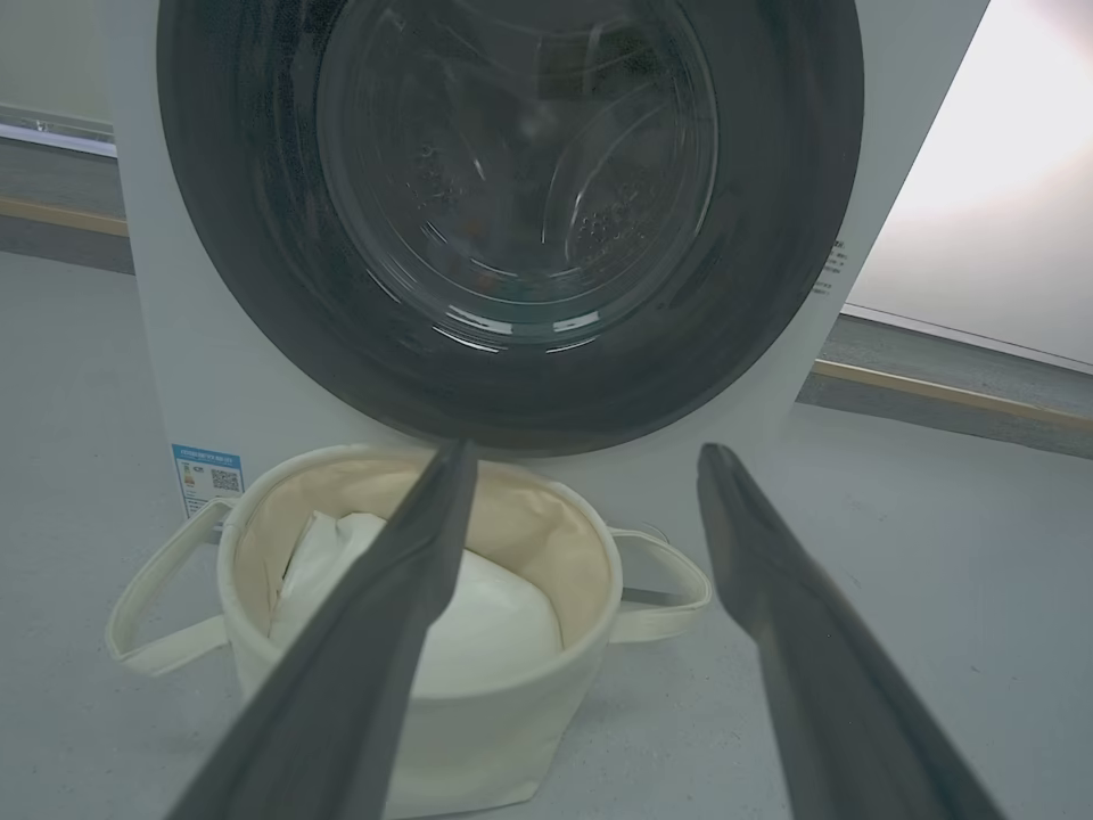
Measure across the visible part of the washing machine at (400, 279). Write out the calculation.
True size ≈ 60.0 cm
Opposite edges: (138, 279), (853, 279)
Apparent size = 853 − 138 = 715 px
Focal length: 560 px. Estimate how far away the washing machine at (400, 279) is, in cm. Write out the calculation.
Distance = focal length × true size ÷ apparent size = 560 × 60.0 ÷ 715 = 47.0 cm
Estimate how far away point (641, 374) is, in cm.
49.1
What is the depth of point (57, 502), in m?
0.648
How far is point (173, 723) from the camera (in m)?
0.483
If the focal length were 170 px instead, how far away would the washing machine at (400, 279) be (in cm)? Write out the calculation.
Distance = focal length × true size ÷ apparent size = 170 × 60.0 ÷ 715 = 14.3 cm
